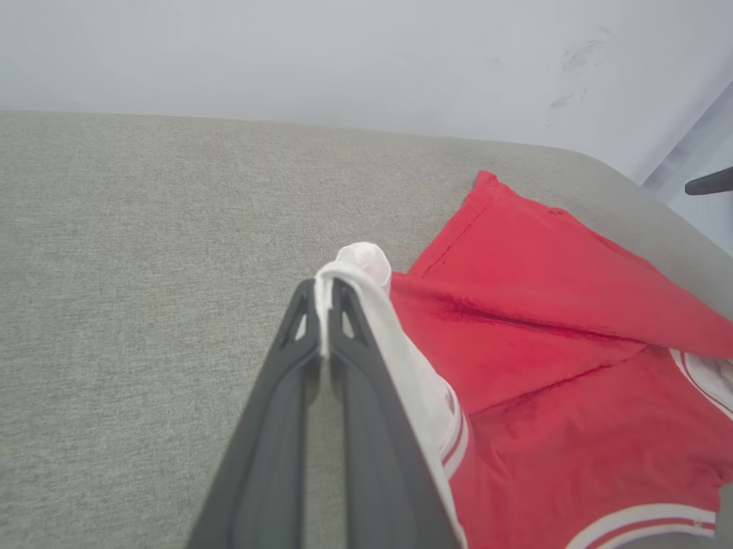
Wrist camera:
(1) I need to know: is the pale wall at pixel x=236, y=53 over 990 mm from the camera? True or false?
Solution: False.
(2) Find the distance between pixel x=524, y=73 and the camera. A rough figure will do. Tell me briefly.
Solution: Measured from the camera, pixel x=524, y=73 is 723 mm away.
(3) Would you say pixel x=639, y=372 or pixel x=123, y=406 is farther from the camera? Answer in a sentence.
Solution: When pixel x=639, y=372 and pixel x=123, y=406 are compared by camera distance, the farther is pixel x=639, y=372.
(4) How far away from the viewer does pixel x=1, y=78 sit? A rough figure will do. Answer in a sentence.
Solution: The distance from the camera to pixel x=1, y=78 comes out to 448 mm.
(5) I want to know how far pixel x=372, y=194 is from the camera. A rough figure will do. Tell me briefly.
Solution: The scene depth at pixel x=372, y=194 is 347 mm.
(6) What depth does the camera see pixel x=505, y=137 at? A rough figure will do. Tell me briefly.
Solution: The camera sees pixel x=505, y=137 at a depth of 828 mm.
